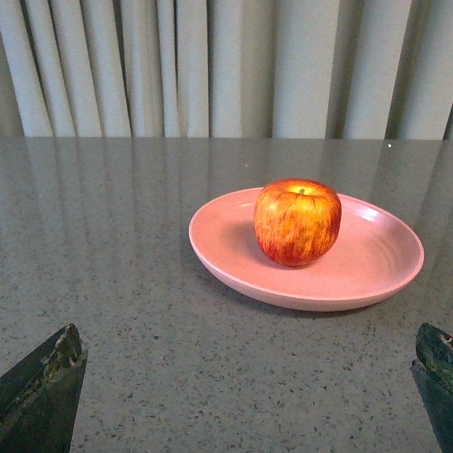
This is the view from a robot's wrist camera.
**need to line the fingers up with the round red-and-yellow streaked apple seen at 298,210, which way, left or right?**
Horizontally, the round red-and-yellow streaked apple seen at 298,210 is offset from the gripper to the right.

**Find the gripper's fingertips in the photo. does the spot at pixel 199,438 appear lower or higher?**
The spot at pixel 199,438 is lower in the photo.

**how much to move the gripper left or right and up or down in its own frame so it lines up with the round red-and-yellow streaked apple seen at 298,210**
To line the gripper up with the round red-and-yellow streaked apple seen at 298,210 in its own frame, it should move 5.9 centimeters right and 5.5 centimeters down.

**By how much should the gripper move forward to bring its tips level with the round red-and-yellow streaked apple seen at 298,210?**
Along the gripper's pointing direction, the round red-and-yellow streaked apple seen at 298,210 lies ahead of the fingertips by 18.9 centimeters.

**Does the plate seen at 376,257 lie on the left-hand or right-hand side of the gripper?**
With the gripper as reference, the plate seen at 376,257 sits to the right.

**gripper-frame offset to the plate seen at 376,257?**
The TCP reaches the plate seen at 376,257 after a tool-frame translation of 13.8 centimeters right, 11.0 centimeters down and 21.4 centimeters forward.

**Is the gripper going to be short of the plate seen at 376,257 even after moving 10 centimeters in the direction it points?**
Yes.

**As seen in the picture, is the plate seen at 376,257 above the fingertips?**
Yes.

